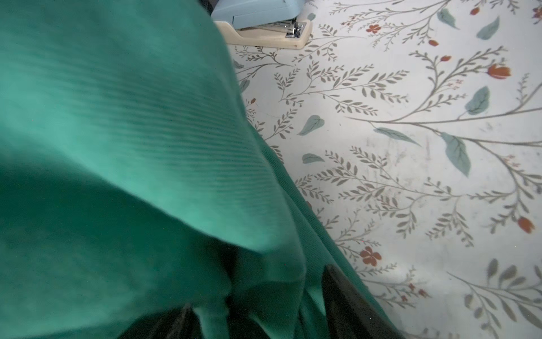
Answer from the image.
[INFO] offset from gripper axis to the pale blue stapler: Left by 1.6 cm, up by 13.5 cm.
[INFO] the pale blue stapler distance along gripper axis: 25.1 cm.
